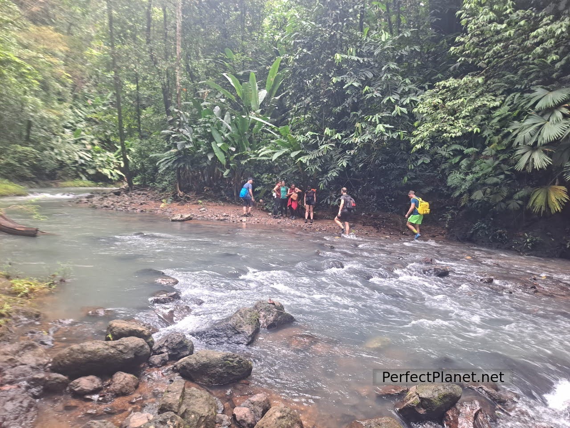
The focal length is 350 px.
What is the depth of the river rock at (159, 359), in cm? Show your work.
Opposite edges: (148, 362), (168, 358)
Real size: about 23.7 cm
Size in pixels = sqrt((168 - 148)^2 + (362 - 358)^2) = 20 px
Distance = focal length * real size / size in pixels = 350 * 23.7 / 20 = 414.8 cm
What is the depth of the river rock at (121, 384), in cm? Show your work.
Opposite edges: (109, 384), (138, 384)
Real size: about 29.5 cm
Size in pixels = 138 - 109 = 29 px
Distance = focal length * real size / size in pixels = 350 * 29.5 / 29 = 356.0 cm
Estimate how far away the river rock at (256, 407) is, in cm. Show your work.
Opposite edges: (239, 405), (270, 407)
Real size: about 29.9 cm
Size in pixels = sqrt((270 - 239)^2 + (407 - 405)^2) = 31 px
Distance = focal length * real size / size in pixels = 350 * 29.9 / 31 = 337.6 cm
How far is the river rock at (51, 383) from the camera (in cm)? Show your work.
Opposite edges: (28, 379), (67, 385)
Real size: about 38.3 cm
Size in pixels = sqrt((67 - 28)^2 + (385 - 379)^2) = 39 px
Distance = focal length * real size / size in pixels = 350 * 38.3 / 39 = 343.7 cm
